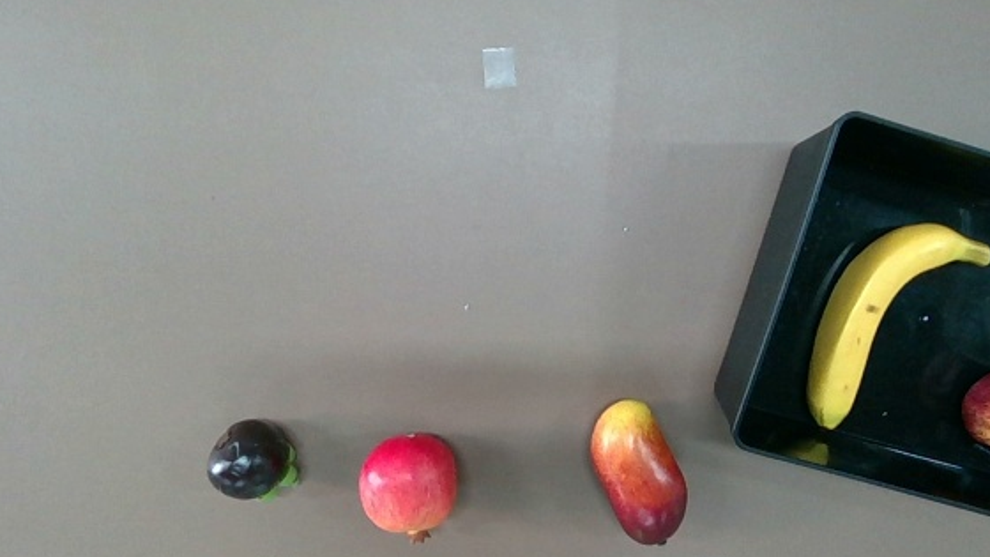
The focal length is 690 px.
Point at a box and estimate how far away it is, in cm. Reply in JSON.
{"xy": [865, 177], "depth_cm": 55.1}
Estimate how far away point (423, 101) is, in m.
0.535
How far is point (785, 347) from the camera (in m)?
0.573
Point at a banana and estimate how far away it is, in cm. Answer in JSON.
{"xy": [920, 248], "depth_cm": 51.3}
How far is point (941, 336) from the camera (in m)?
0.573
